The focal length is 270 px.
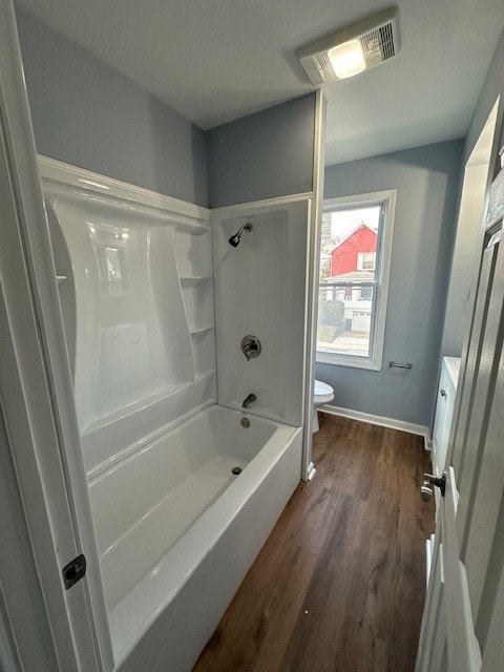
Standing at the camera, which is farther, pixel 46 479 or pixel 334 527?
pixel 334 527

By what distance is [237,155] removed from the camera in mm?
1775

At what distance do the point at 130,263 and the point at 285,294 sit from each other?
3.21 feet

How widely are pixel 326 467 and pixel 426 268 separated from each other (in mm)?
1865

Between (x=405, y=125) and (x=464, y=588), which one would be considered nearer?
(x=464, y=588)

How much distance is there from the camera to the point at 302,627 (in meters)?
1.16

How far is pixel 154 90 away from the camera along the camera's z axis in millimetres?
1476

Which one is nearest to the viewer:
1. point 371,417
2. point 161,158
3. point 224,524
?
point 224,524

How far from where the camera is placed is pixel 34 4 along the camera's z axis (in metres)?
1.02

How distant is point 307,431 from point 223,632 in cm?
110

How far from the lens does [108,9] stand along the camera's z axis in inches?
40.8

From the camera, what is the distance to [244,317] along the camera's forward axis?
6.66 feet

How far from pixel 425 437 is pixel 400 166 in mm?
2366

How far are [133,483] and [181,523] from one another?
0.36 m

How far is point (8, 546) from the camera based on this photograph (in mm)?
408

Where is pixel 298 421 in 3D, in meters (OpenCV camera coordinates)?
(0.32, 0.59, 1.86)

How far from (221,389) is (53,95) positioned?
6.30ft

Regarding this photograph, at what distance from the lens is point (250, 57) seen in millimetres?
1264

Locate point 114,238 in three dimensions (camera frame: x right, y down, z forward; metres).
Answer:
(-0.75, -0.53, 1.47)

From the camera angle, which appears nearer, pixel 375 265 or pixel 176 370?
pixel 176 370

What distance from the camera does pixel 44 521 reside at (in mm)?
447

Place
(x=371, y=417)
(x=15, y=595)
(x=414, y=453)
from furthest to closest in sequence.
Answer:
1. (x=371, y=417)
2. (x=414, y=453)
3. (x=15, y=595)

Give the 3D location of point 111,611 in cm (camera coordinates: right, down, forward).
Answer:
(-45, 88, 85)
